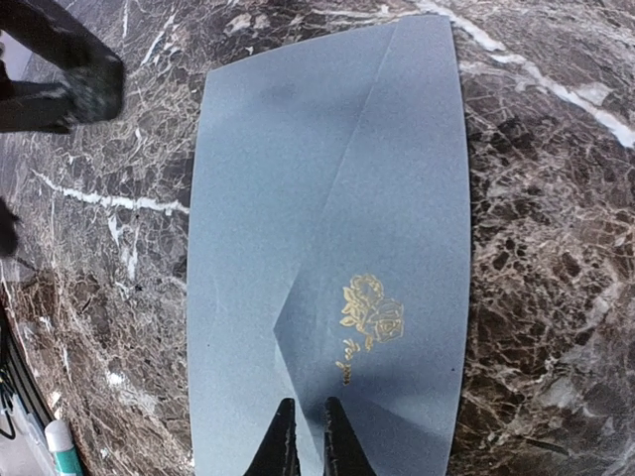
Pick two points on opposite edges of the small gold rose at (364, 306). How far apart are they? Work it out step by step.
Physical size ≈ 2.3 cm
Edge pixels: (345, 287), (394, 338)
Apparent size = sqrt((394 - 345)^2 + (338 - 287)^2) = 71 px
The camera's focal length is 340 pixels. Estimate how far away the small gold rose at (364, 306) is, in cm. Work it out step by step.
Depth = focal length * physical size / apparent size = 340 * 2.3 / 71 = 11.0 cm
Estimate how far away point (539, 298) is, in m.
0.083
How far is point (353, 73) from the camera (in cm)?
11.4
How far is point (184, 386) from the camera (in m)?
0.141
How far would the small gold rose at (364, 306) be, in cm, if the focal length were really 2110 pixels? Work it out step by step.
Depth = focal length * physical size / apparent size = 2110 * 2.3 / 71 = 68.4 cm
